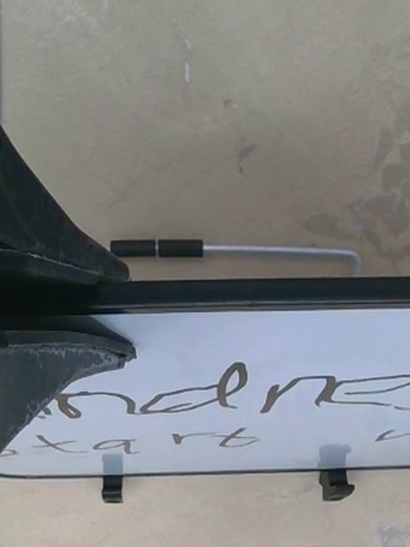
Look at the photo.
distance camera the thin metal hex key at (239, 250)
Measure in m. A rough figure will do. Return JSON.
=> {"value_m": 0.37}
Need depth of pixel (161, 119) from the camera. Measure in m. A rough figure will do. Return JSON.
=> {"value_m": 0.35}
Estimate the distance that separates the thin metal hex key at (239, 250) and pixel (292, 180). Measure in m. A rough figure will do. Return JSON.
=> {"value_m": 0.05}
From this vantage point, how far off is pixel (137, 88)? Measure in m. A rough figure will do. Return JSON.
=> {"value_m": 0.35}
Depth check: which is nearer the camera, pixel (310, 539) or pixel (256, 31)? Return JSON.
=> {"value": "pixel (256, 31)"}
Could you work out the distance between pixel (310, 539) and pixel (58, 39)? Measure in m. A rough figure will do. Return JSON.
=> {"value_m": 0.37}
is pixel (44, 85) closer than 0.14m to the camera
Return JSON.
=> {"value": false}
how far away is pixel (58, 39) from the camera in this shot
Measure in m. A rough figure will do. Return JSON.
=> {"value_m": 0.34}
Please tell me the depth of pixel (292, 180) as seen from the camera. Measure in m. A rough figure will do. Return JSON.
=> {"value_m": 0.36}
